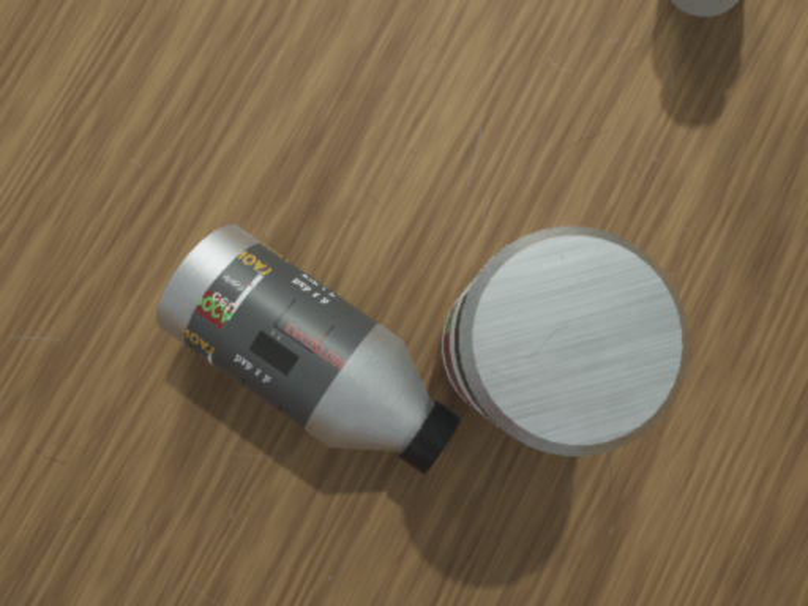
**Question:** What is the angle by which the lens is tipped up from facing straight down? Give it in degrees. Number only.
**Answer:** 5

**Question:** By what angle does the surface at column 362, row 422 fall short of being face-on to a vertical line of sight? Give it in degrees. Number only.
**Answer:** 37

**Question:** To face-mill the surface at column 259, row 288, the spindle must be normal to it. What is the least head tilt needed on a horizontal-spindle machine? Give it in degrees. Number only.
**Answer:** 64

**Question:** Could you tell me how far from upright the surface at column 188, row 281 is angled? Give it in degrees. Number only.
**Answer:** 86

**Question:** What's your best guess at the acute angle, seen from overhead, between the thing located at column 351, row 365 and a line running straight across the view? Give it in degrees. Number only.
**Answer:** 35

